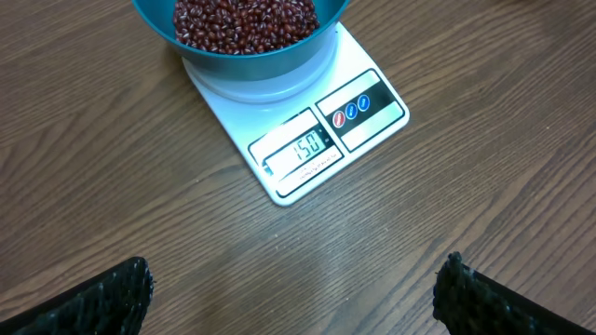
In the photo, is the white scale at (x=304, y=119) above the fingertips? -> Yes.
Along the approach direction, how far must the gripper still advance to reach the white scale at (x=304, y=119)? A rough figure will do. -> 19 centimetres ahead.
